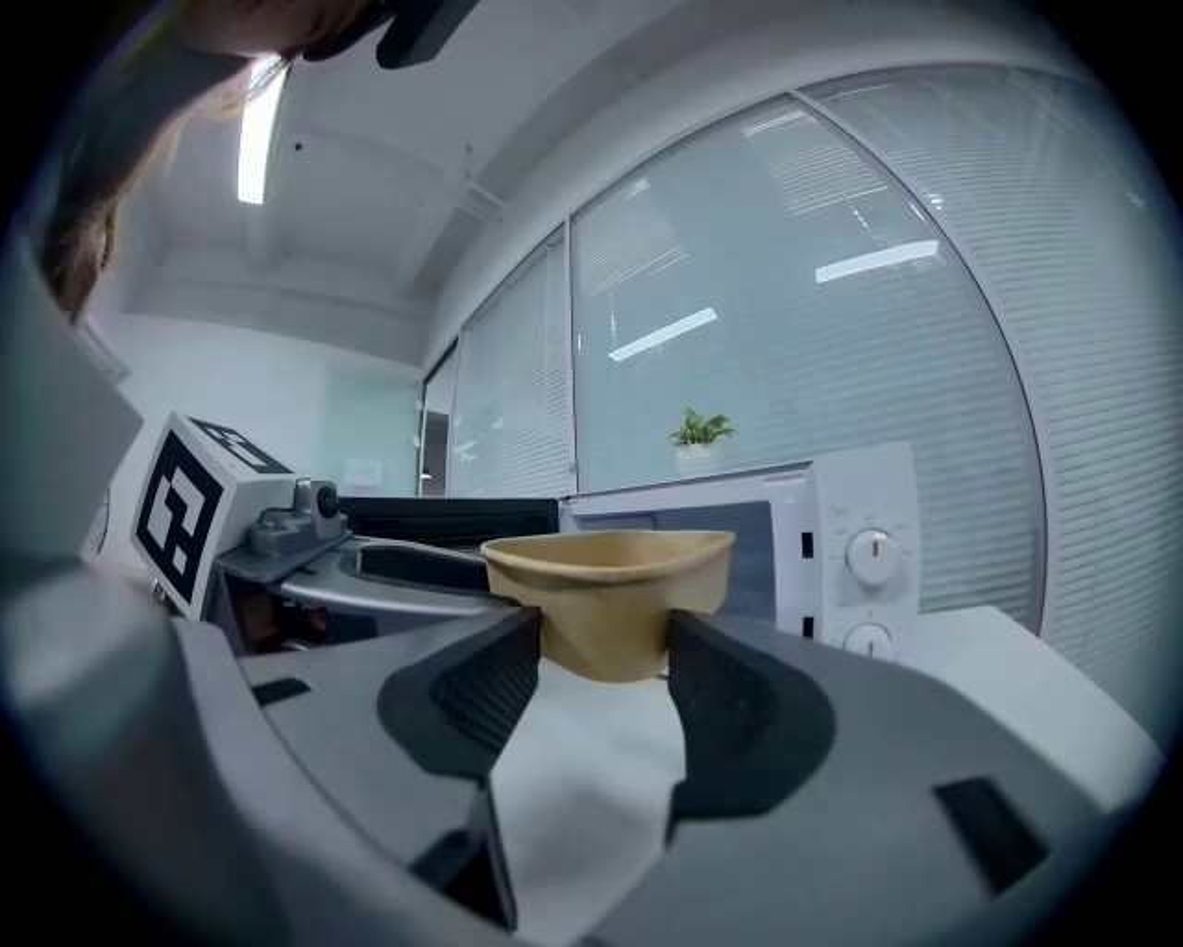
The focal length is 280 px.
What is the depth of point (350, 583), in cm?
8.5
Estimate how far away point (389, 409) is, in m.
2.087
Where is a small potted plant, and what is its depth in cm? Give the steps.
Location: (695, 455)
Opposite edges: (674, 434), (718, 453)
Apparent span = √((718 - 674)² + (453 - 434)²) = 48 px
Physical span ≈ 6.0 cm
Depth = focal length · physical span / apparent span = 280 · 6.0 / 48 = 35.0 cm
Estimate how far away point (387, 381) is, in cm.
210.1
